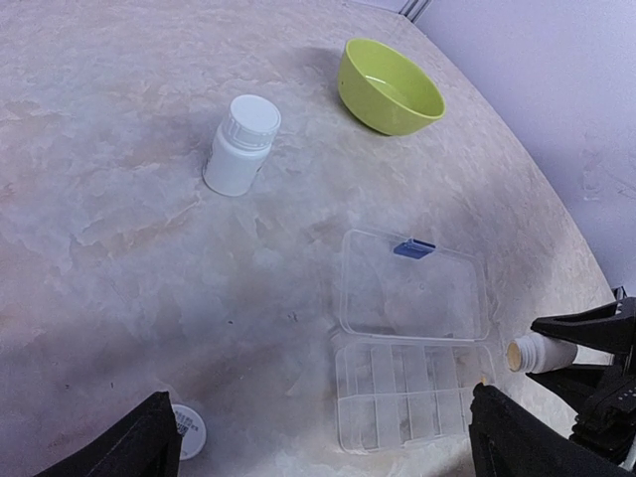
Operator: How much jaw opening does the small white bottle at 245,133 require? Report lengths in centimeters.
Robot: approx. 3.1 centimeters
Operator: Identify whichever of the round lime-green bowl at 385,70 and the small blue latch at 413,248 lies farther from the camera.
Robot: the round lime-green bowl
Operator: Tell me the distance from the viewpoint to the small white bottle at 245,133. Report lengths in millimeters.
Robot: approx. 170 millimeters
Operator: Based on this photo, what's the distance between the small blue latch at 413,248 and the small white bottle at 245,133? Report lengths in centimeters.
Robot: approx. 13.9 centimeters
